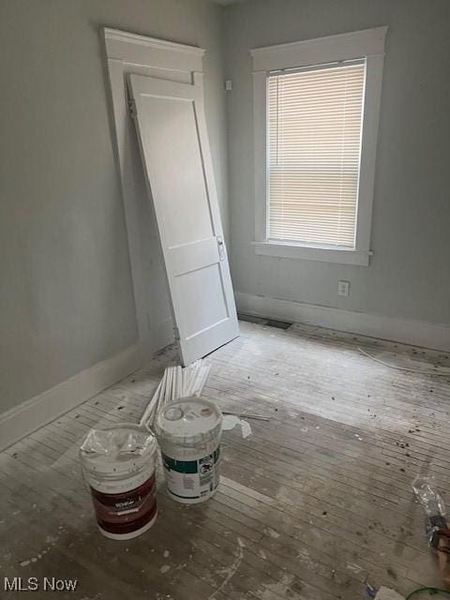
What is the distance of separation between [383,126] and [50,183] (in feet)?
7.66

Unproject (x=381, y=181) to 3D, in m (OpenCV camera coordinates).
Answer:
(1.18, -0.90, 3.28)

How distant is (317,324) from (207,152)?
1.77 metres

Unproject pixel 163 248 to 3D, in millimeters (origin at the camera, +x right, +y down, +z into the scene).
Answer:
(-433, -360, 3062)

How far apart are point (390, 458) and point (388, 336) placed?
4.98ft

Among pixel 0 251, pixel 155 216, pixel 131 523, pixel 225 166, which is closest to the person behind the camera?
pixel 131 523

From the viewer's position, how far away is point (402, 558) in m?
1.72

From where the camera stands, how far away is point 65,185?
2547 millimetres

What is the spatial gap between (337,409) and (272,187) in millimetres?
2016

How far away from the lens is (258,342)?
3.65 m

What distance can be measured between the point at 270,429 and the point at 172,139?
211cm

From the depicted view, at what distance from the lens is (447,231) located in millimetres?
3127

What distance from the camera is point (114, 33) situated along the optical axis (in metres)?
2.66

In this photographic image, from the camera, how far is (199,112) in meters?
3.38

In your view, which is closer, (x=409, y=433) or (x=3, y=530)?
(x=3, y=530)

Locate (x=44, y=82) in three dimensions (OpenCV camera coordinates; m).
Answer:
(-0.97, -1.17, 2.35)

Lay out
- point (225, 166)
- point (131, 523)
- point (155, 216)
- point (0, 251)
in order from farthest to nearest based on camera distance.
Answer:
point (225, 166)
point (155, 216)
point (0, 251)
point (131, 523)

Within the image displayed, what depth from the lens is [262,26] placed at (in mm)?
3447

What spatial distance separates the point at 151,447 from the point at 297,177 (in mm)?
2614

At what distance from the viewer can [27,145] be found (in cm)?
231

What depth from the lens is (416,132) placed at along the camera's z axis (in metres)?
3.06

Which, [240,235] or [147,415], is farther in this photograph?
[240,235]

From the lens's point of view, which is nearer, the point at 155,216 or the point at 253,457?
the point at 253,457
